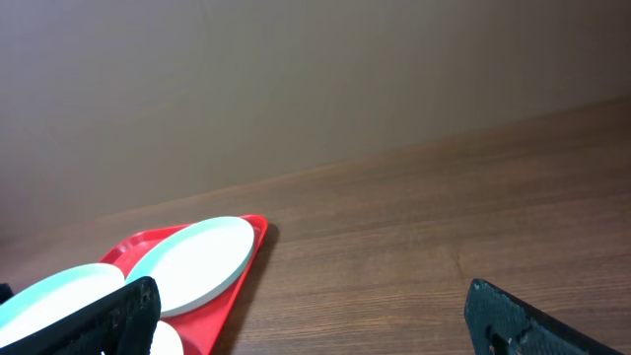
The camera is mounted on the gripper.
Quick one: left or right to back the gripper off from the red tray near (198, 324)?
right

Answer up or down. In the frame, which way is the white plate near (195, 262) from the red tray near (198, 324)?
up

From the camera's view, is my hand to the left of the white plate near (195, 262)? Answer yes or no.
no

